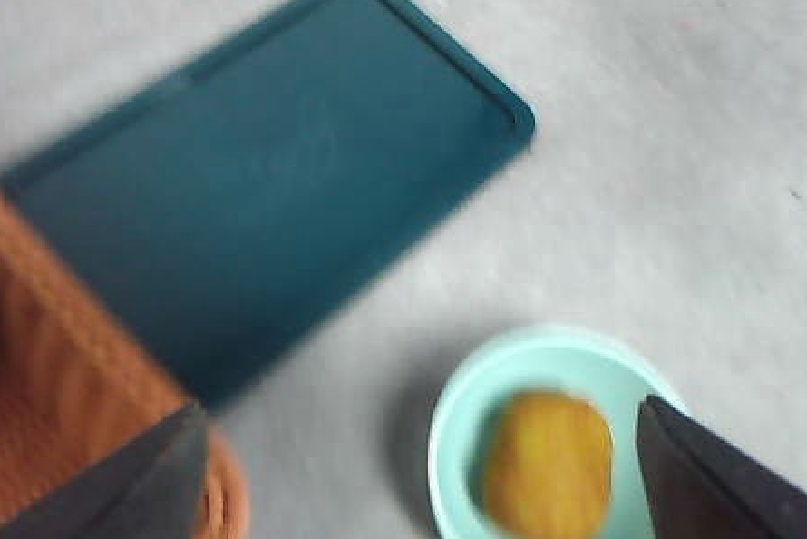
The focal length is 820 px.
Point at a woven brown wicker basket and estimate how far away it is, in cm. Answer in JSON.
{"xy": [46, 387], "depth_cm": 34.4}
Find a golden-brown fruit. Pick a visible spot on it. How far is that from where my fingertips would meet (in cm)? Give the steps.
Where the fingertips would meet: pixel (431, 424), depth ≈ 12.3 cm
Golden-brown fruit: pixel (550, 460), depth ≈ 34.7 cm
Forward = object depth − fingertip depth = 34.7 − 12.3 = 22.4 cm
Right of the fingertips ≈ 5.2 cm
Down from the fingertips ≈ 6.9 cm
Straight-line distance = √(forward² + right² + down²) = √(22.4² + 5.2² + 6.9²) = 24.0 cm
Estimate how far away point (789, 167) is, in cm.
50.3
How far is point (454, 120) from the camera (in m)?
0.468
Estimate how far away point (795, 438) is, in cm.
42.2
